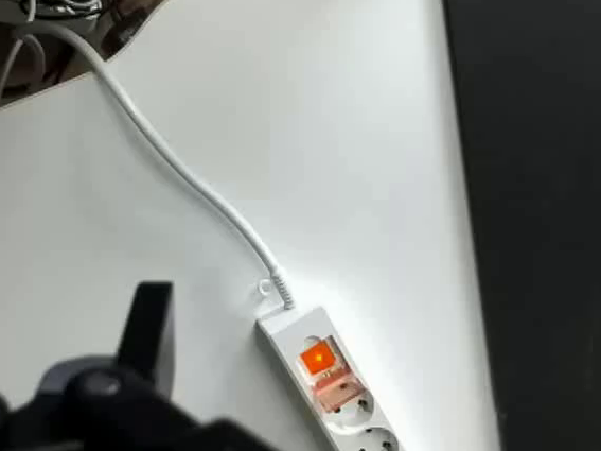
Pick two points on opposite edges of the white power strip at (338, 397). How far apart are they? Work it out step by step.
Physical size: about 4.8 cm
Edge pixels: (311, 414), (366, 381)
Size in pixels = sqrt((366 - 311)^2 + (414 - 381)^2) = 64 px
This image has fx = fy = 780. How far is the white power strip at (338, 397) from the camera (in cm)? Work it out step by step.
Depth = focal length * physical size / size in pixels = 780 * 4.8 / 64 = 58.5 cm
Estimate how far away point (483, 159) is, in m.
0.61
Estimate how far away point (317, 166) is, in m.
0.58
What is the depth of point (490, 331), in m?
0.64
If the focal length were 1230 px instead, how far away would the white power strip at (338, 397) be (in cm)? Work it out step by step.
Depth = focal length * physical size / size in pixels = 1230 * 4.8 / 64 = 92.2 cm
